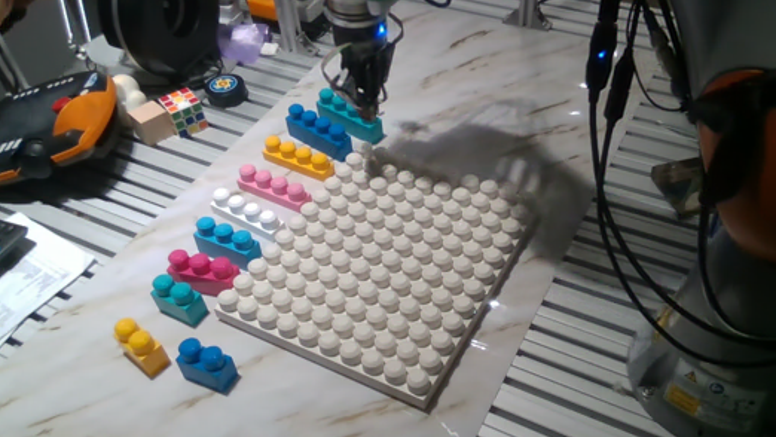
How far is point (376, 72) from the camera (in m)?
0.99
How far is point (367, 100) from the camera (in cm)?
101.1
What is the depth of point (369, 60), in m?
0.97
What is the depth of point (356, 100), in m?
0.98
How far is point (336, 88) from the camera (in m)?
0.96
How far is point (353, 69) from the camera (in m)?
0.95
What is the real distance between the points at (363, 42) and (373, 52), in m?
0.02
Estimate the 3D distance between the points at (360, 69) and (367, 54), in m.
0.04
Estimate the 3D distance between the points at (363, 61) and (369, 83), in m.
0.04
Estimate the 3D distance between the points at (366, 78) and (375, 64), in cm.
2.7
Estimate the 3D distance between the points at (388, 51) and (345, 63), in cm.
8.9
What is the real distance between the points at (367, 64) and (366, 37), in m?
0.05
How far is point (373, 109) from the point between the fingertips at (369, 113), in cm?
1.0
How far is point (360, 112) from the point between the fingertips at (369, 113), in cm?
2.3
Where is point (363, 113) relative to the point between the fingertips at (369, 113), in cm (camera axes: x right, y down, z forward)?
-0.7, 0.5, -2.2
